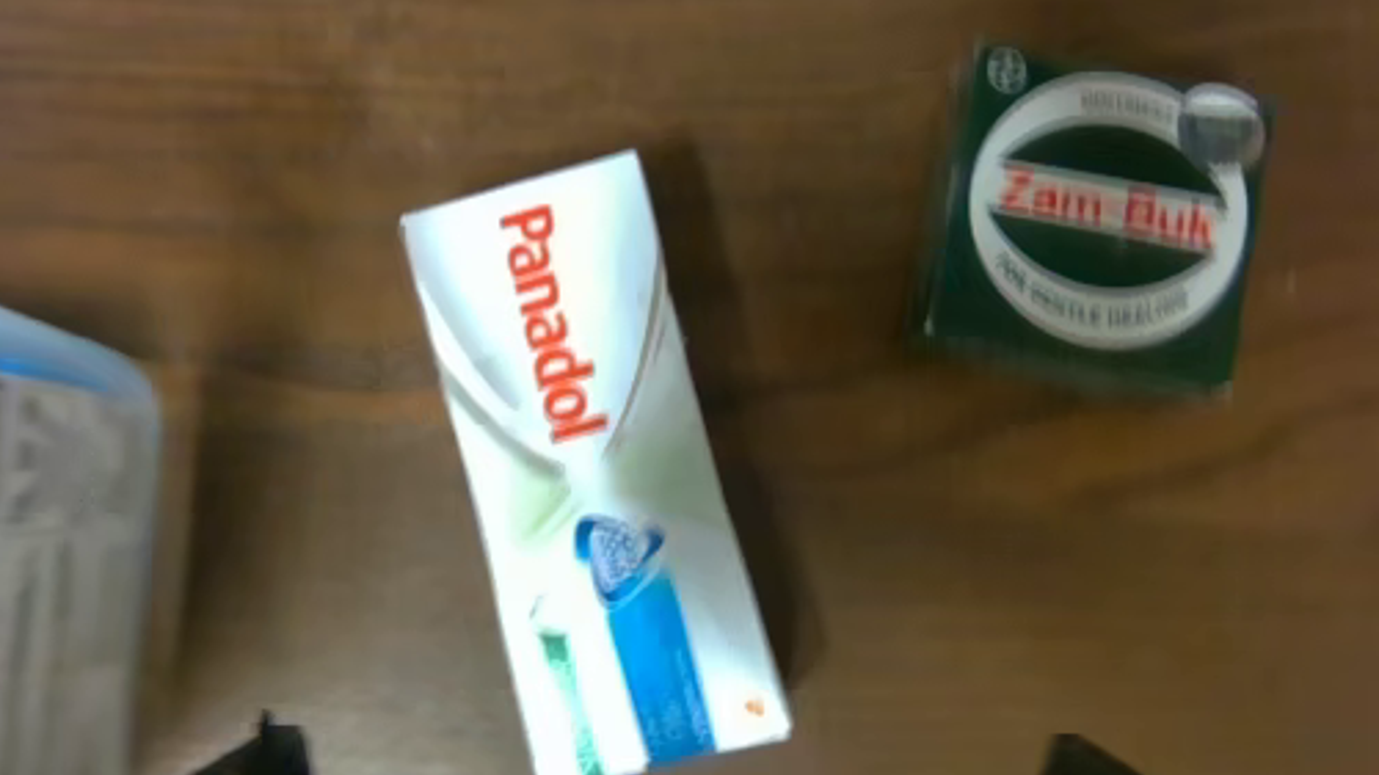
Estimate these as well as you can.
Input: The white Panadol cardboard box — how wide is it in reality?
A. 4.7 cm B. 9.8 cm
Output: A
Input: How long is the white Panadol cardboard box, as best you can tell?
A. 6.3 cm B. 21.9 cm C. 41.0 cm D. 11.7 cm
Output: D
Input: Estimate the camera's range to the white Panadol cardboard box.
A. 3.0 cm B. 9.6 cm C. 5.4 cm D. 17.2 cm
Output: D
